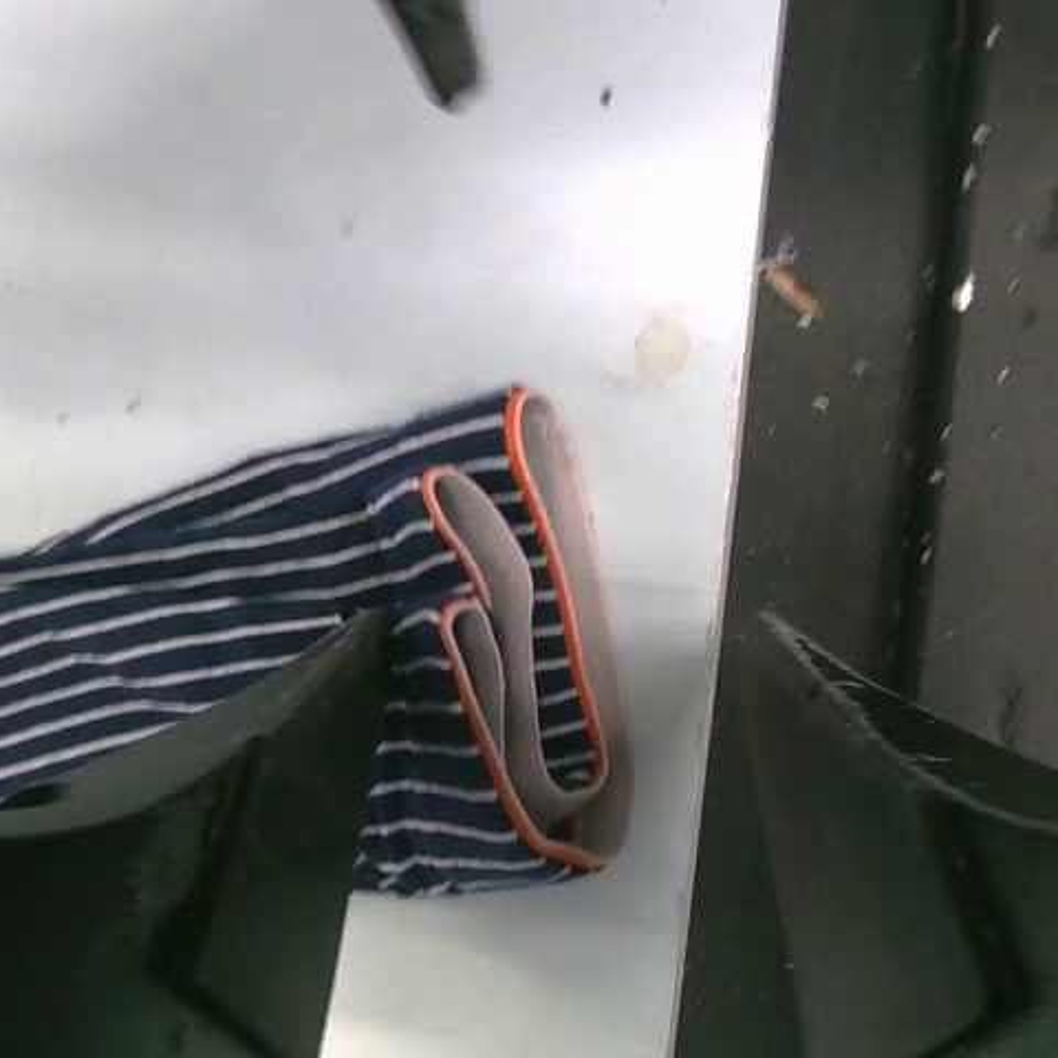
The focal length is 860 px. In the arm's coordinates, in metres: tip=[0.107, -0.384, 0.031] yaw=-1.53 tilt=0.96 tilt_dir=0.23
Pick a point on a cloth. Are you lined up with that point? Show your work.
Cloth: pixel (14, 671)
Spot straight below the gripper: (573, 634)
Error right in the picture ≈ -0.125 m
Error up in the picture ≈ -0.009 m
Picture right, in the arm's axes = (cos(yaw), sin(yaw)) = (cos(-1.53), sin(-1.53)) = (0.041, -0.999)
Picture up, in the arm's axes = (-sin(yaw), cos(yaw)) = (0.999, 0.041)
Move = error right × picture right + error up × picture up = -0.125 × (0.041, -0.999) + (-0.009) × (0.999, 0.041) = (-0.014, 0.125) m
Target = tip + move = (0.107, -0.384) + (-0.014, 0.125) = (0.093, -0.259) m
Length of the move = √((-0.014)² + 0.125²) = 0.126 m
Lined up (within 0.02 m)? 0.126 ≥ 0.02, so no
